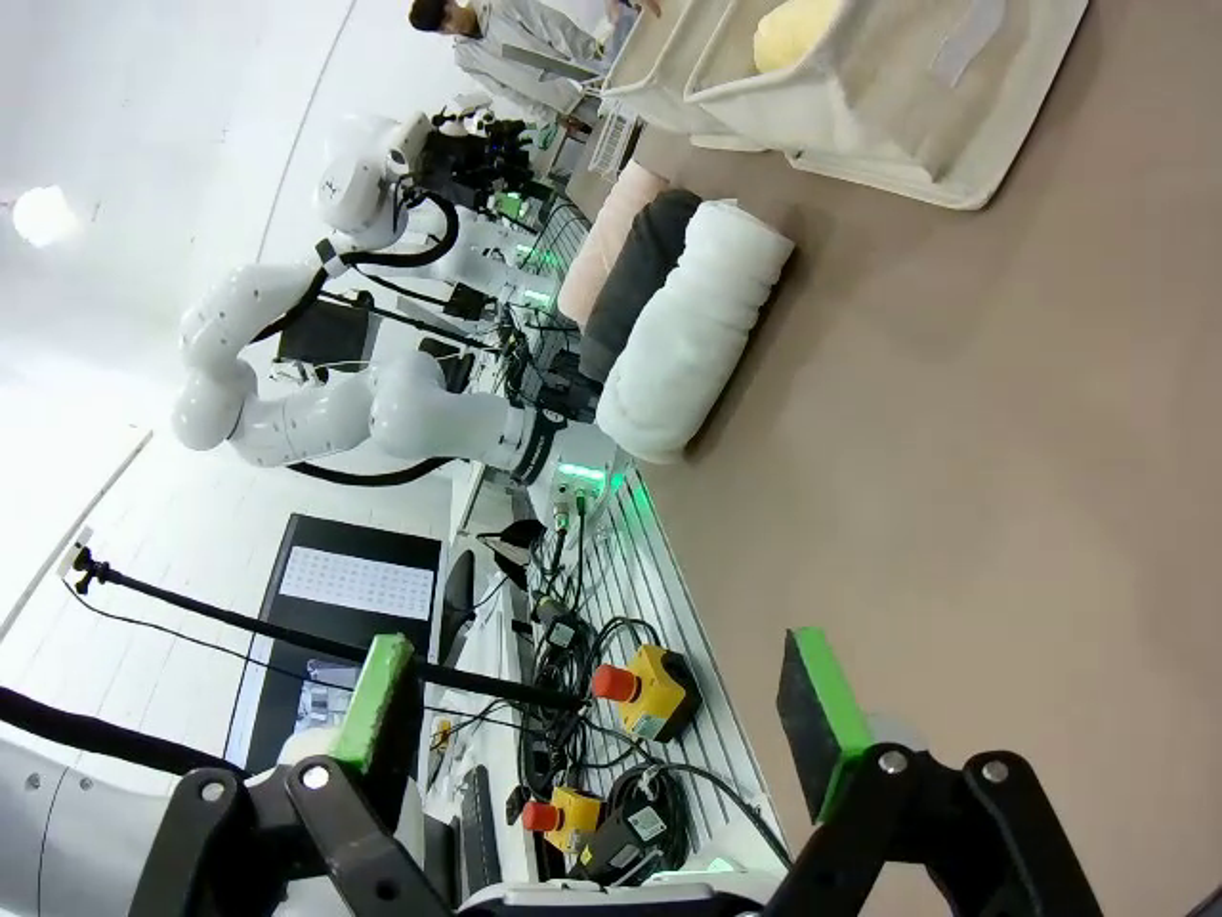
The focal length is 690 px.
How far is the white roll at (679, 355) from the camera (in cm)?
54.2
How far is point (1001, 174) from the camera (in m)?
0.30
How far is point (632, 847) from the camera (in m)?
0.65
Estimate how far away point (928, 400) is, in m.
0.34
